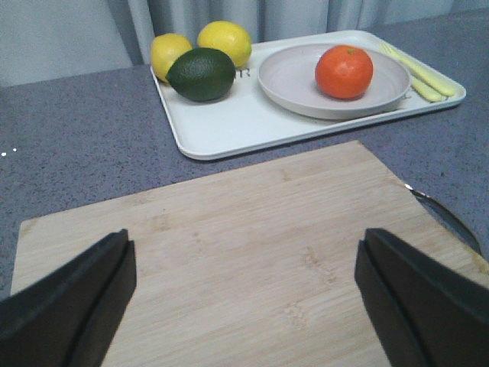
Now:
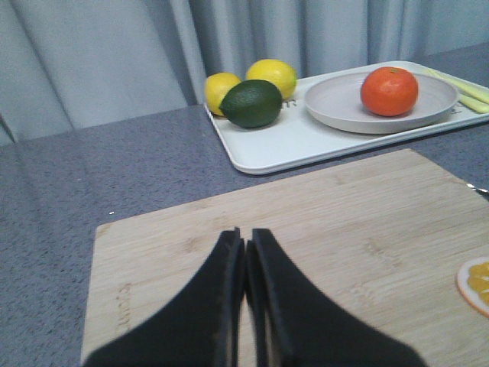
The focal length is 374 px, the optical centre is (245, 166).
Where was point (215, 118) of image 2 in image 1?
[161, 85]
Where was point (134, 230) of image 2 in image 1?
[63, 229]
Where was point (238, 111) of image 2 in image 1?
[187, 83]
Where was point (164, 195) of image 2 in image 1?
[100, 180]
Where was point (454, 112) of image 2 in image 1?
[405, 97]
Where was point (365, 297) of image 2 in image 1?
[299, 317]
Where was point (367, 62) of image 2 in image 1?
[326, 28]
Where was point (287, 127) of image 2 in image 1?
[238, 103]
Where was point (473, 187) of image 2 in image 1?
[412, 189]
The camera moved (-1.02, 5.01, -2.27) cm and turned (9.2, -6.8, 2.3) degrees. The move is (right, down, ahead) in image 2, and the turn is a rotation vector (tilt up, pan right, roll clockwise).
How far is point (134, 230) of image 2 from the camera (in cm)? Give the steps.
Match in image 1: (63, 229)
Lens distortion: small
Without the rotation = (63, 229) rotated by (-9.2, 6.8, -2.3) degrees = (113, 295)
Parallax in y = 295 - 230 = 65 px
Pixels from centre = 295 - 166 = 129 px
Depth = (focal length * move down - pixels from centre * move ahead) / parallax = (374 * 5.01 - 129 * (-2.27)) / 65 = (1873.74 - (-292.83)) / 65 = 2166.57 / 65 = 33.3 cm
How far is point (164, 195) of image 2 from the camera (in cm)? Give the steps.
Match in image 1: (100, 180)
Lens distortion: small
Without the rotation = (100, 180) rotated by (-9.2, 6.8, -2.3) degrees = (149, 244)
Parallax in y = 244 - 195 = 49 px
Pixels from centre = 244 - 166 = 78 px
Depth = (focal length * move down - pixels from centre * move ahead) / parallax = (374 * 5.01 - 78 * (-2.27)) / 49 = (1873.74 - (-177.06)) / 49 = 2050.8 / 49 = 41.9 cm
